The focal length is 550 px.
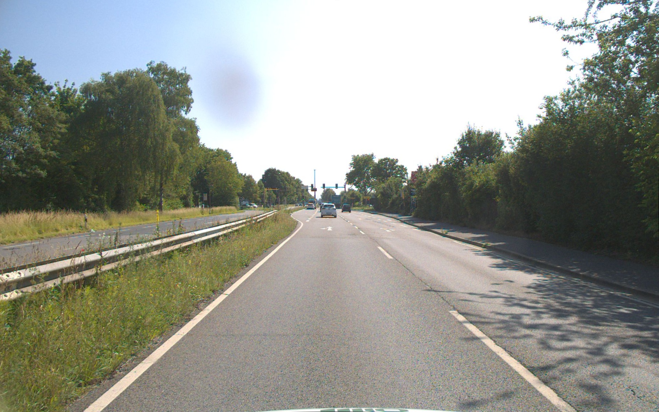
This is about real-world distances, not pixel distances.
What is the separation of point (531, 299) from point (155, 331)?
6.25 metres

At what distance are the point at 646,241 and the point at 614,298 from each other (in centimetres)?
624

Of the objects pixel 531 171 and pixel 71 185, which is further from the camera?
pixel 71 185

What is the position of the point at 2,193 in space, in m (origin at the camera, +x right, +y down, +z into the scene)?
(-27.11, -0.69, 45.15)

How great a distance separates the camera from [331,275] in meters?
12.1

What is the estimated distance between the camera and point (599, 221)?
17.3m

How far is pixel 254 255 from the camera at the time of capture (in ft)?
50.1

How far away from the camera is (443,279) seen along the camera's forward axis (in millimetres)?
11681

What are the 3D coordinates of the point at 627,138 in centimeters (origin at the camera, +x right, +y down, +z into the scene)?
(805, -168, 1522)

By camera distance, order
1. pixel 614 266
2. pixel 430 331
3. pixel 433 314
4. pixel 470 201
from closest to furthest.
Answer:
pixel 430 331, pixel 433 314, pixel 614 266, pixel 470 201

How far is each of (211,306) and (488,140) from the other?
34042mm

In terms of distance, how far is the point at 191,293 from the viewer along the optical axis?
7.86 meters

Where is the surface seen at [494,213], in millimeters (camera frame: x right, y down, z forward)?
(8828, 556, 30690)

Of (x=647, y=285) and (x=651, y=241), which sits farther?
(x=651, y=241)

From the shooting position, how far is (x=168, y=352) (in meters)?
5.79

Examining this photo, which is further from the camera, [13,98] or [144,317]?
[13,98]

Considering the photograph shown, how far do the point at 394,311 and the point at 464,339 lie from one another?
5.79ft

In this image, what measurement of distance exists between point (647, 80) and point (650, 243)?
520cm

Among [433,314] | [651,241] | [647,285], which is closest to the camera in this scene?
[433,314]

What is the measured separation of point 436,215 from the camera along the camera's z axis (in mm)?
49463

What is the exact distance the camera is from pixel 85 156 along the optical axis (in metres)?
54.0

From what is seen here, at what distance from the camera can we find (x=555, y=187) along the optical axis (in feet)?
65.4

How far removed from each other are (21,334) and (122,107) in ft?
175
